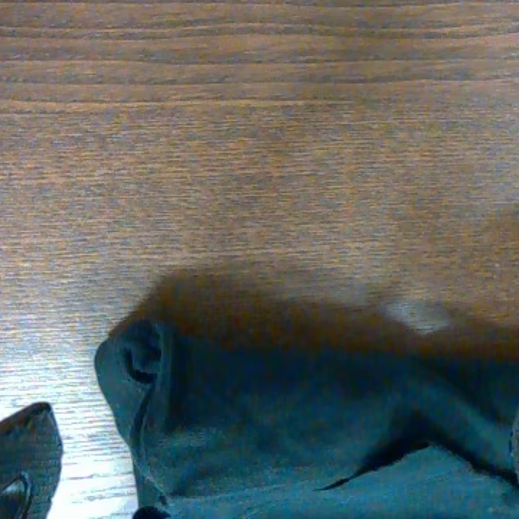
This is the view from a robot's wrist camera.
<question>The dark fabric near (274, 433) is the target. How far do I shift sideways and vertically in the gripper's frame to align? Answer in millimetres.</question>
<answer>It's 5 millimetres left and 64 millimetres down in the gripper's frame.</answer>
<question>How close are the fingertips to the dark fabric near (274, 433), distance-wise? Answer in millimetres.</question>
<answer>87 millimetres in a straight line.</answer>
